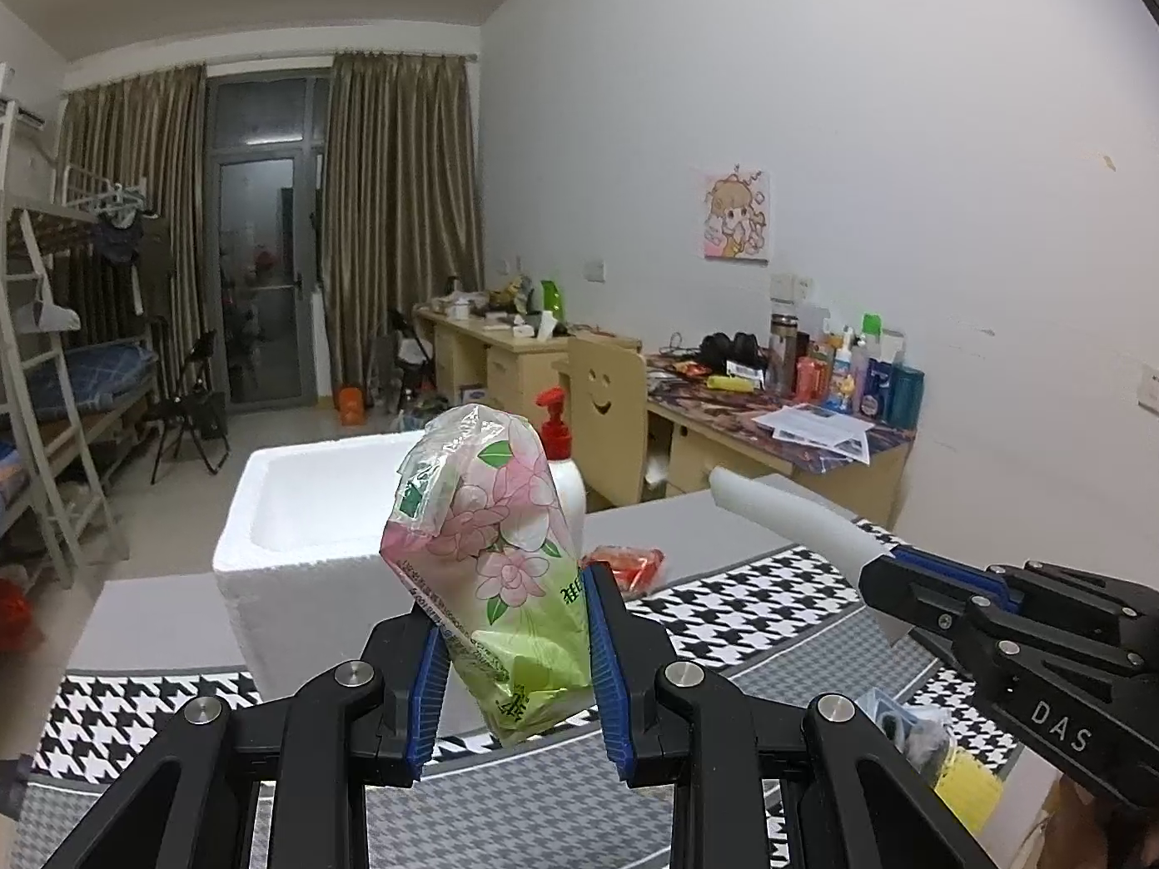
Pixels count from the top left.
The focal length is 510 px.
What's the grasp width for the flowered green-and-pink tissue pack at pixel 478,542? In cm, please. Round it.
3 cm
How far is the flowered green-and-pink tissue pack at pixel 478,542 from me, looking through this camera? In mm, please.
100 mm
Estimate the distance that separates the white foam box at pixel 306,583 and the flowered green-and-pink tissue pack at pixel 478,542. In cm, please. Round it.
17 cm
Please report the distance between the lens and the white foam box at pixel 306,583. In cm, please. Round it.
23 cm
